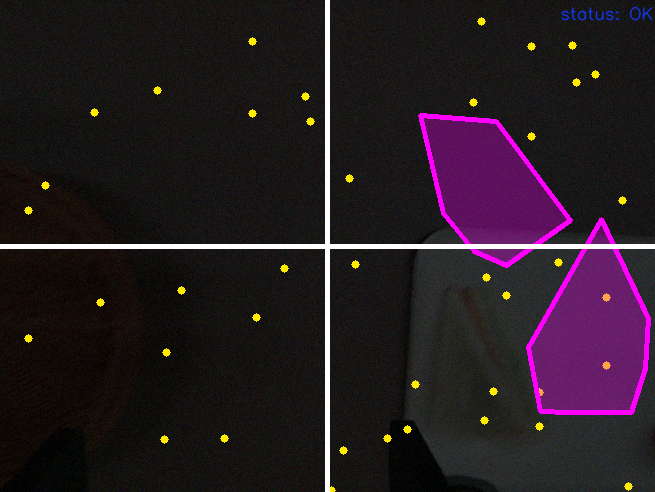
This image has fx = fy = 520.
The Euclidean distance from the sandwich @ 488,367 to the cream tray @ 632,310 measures 6.3 inches.
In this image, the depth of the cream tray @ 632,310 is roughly 20.8 inches.
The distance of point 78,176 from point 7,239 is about 3.4 inches.
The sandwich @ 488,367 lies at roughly 20.4 inches from the camera.
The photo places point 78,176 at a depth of 19.2 inches.
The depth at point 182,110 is 19.4 inches.
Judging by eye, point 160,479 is 19.9 inches from the camera.
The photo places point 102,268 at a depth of 18.8 inches.
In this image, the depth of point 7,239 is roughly 18.6 inches.
